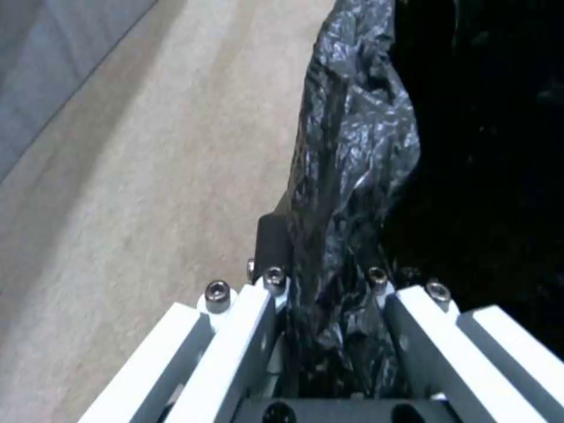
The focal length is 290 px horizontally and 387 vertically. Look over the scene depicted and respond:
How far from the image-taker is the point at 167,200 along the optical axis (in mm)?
417

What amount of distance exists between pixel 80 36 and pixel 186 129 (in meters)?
0.213

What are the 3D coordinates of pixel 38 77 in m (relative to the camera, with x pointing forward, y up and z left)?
(0.428, 0.151, 0.368)

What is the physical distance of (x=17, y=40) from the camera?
0.389m

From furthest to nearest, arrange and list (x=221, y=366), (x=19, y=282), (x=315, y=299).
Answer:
(x=19, y=282), (x=315, y=299), (x=221, y=366)

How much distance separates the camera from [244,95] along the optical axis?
0.496 m

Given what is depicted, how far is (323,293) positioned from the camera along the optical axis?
9.3cm

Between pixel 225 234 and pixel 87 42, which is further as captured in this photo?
pixel 87 42

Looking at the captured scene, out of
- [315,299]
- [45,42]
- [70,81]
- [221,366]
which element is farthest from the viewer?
[70,81]

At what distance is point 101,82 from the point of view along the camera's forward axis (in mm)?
512

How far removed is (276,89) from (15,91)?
0.383m

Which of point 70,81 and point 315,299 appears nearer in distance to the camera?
point 315,299

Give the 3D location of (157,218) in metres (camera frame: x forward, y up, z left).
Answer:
(0.405, -0.008, 0.177)

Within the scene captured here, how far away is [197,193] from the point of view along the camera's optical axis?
421mm

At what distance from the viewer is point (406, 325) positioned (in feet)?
0.289

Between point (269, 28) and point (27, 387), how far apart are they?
1.795 ft

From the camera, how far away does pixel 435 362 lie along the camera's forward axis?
75mm

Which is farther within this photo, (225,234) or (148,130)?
(148,130)

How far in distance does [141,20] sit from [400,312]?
2.156 ft

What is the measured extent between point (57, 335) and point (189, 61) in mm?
381

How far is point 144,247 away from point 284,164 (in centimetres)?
21.7

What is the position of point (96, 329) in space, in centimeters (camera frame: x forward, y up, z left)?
(34.8, -10.8, 22.8)

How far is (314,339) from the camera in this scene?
0.095 metres
